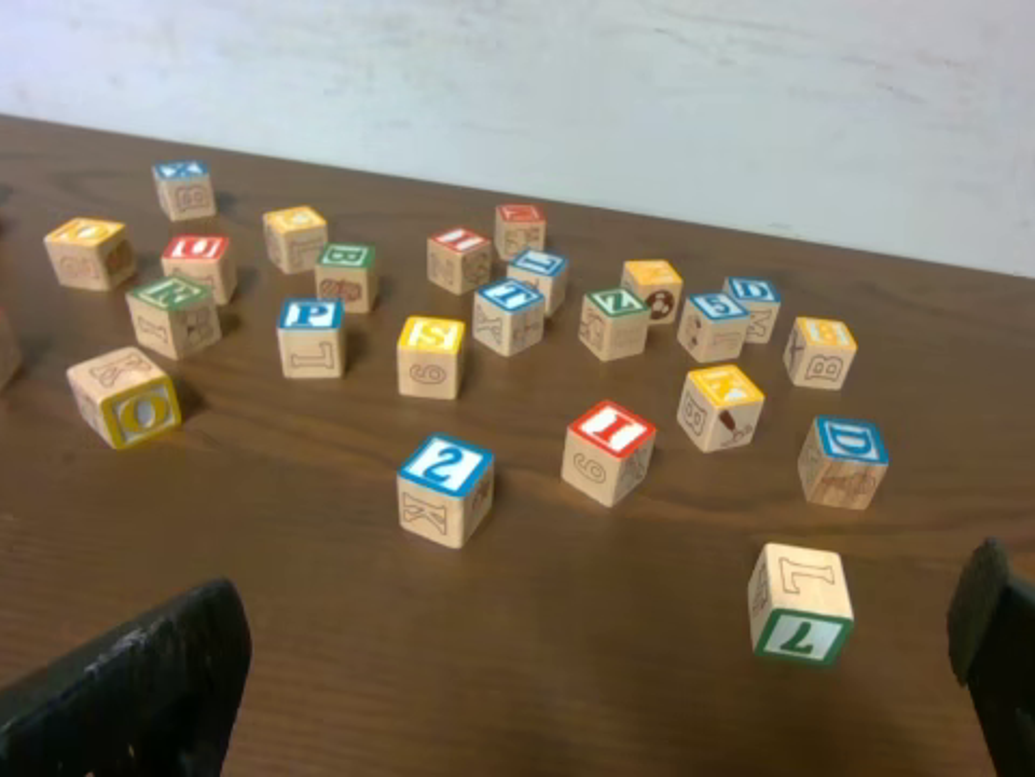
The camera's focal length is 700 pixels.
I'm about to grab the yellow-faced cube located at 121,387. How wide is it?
The real-world width of the yellow-faced cube located at 121,387 is close to 3.7 centimeters.
